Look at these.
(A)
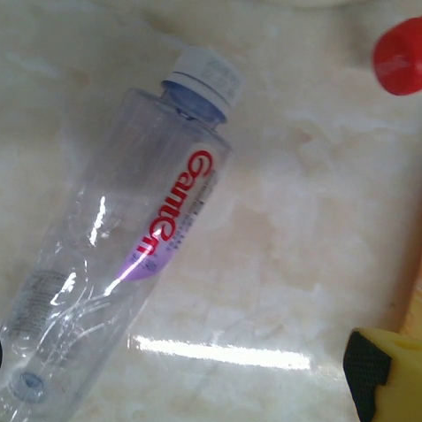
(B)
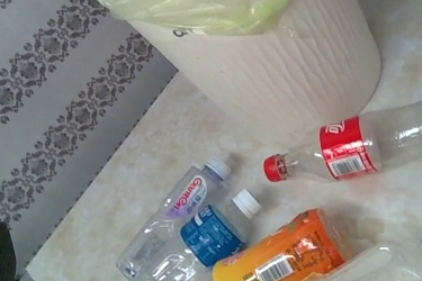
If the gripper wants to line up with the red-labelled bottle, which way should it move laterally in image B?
Right
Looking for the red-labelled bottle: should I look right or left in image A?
Right
